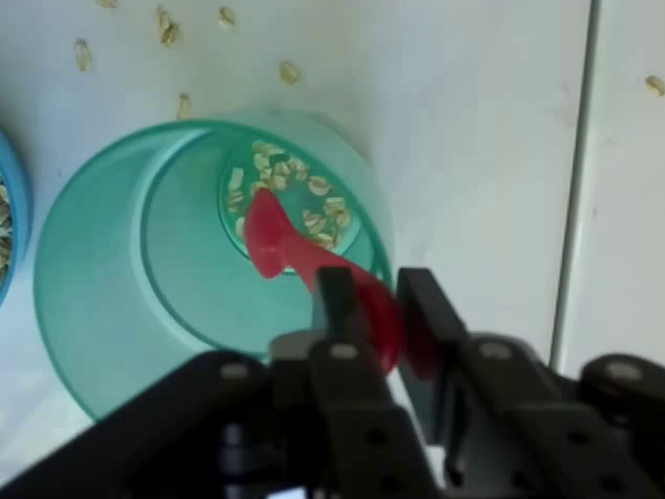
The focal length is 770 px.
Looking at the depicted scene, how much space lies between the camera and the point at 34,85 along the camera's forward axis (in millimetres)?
302

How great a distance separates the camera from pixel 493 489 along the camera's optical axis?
11.3 centimetres

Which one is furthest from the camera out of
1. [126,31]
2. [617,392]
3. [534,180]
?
[534,180]

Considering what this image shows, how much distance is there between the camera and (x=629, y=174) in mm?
322

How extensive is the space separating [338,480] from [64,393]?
280mm

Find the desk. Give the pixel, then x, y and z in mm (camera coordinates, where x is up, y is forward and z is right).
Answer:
(445,46), at (79, 305, 43)

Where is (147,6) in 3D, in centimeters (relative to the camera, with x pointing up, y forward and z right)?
(9.6, 29.6, -7.3)

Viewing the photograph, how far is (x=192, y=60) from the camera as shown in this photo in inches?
11.86

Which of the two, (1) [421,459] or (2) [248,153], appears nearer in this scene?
(1) [421,459]

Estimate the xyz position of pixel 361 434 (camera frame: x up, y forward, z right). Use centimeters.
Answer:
(-2.4, 10.0, 0.3)

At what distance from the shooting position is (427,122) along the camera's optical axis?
313mm

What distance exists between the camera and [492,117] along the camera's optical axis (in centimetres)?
31.4

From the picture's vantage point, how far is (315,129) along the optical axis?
0.999ft

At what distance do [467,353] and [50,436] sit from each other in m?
0.271

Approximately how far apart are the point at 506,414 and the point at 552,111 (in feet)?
0.746

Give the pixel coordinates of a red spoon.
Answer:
[273, 237]

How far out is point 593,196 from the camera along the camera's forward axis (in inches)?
12.77

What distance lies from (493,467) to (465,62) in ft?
0.725
